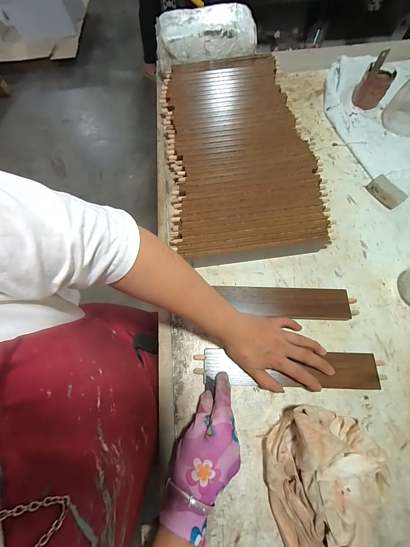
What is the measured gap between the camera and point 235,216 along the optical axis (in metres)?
0.413

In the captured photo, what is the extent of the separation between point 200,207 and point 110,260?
0.243 m

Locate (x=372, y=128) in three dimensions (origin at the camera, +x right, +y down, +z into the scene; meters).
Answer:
(0.389, -0.337, 0.544)

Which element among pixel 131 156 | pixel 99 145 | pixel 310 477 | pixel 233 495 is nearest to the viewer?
pixel 310 477

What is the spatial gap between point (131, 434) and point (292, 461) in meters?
0.220

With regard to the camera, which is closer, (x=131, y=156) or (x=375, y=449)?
(x=375, y=449)

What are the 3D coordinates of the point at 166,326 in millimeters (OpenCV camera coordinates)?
(-65, 89, 397)

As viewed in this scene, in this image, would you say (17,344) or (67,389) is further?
(67,389)

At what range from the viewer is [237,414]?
34.2 centimetres

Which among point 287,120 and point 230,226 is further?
point 287,120

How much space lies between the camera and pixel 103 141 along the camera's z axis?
1977mm

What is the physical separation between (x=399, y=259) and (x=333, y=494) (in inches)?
15.17

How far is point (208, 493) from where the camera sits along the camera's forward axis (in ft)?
0.845

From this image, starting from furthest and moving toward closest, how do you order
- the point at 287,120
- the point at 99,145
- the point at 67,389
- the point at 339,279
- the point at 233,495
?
1. the point at 99,145
2. the point at 287,120
3. the point at 339,279
4. the point at 233,495
5. the point at 67,389

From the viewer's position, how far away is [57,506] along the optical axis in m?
0.139

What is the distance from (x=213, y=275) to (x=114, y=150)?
77.34 inches

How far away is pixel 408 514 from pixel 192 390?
0.313 meters

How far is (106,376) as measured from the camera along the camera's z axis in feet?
0.708

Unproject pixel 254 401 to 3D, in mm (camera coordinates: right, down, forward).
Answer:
(73, 191, 349)

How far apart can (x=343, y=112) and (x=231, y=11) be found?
0.363 m

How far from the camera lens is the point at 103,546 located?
0.161m

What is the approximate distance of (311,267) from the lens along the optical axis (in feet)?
1.401

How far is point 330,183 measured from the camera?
491 mm
